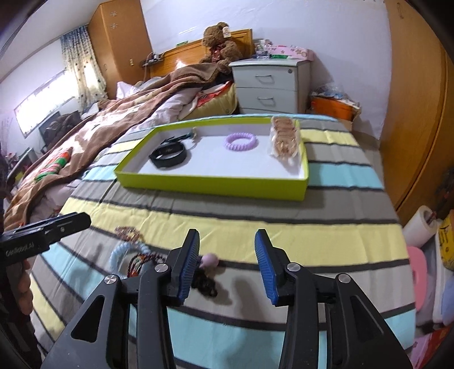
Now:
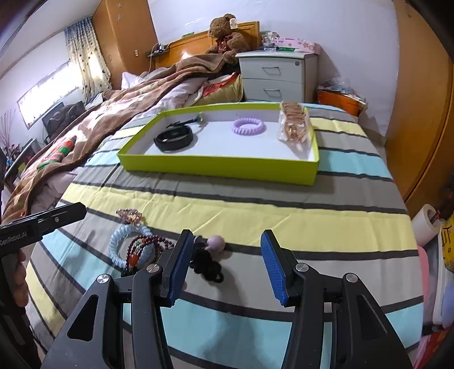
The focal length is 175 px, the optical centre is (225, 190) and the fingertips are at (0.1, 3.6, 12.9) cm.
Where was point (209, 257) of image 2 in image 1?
[203, 274]
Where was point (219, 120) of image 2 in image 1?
[212, 135]
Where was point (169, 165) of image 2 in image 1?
[164, 182]
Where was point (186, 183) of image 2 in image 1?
[181, 201]
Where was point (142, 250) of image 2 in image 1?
[141, 267]
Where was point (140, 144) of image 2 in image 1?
[135, 160]
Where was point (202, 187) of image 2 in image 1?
[196, 205]
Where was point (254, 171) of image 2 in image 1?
[245, 190]
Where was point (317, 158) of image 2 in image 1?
[306, 175]
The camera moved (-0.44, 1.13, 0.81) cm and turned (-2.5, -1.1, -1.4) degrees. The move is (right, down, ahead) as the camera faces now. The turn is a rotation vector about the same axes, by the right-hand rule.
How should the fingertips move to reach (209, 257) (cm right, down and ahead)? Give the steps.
In image 1: (203, 274)
Lens distortion: small
Without the rotation = (203, 274) rotated by (2.5, 1.1, 1.4) degrees = (205, 264)
Shift in y = 264 - 257 = 7 px, too small to triangulate
Depth by eye ≈ 12.3 cm
Right of the camera ≈ -1.2 cm
Down from the camera ≈ 4.9 cm
From the fingertips = (right, down, depth) - fingertips = (-1.2, 4.9, 12.3) - (0.1, 3.6, 12.9) = (-1.3, 1.3, -0.6) cm
Is that point where the fingertips would close? maybe
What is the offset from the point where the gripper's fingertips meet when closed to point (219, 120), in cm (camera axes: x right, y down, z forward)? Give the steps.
In image 1: (212, 135)
Lens distortion: small
Without the rotation = (212, 135) rotated by (2.5, 1.1, 1.4) degrees = (217, 126)
Shift in y = 126 - 120 = 6 px, too small to triangulate
Depth by eye ≈ 30.2 cm
Right of the camera ≈ -1.1 cm
Down from the camera ≈ -12.8 cm
From the fingertips = (right, down, depth) - fingertips = (-1.1, -12.8, 30.2) - (0.1, 3.6, 12.9) = (-1.2, -16.4, 17.3) cm
Is that point where the fingertips would close? no
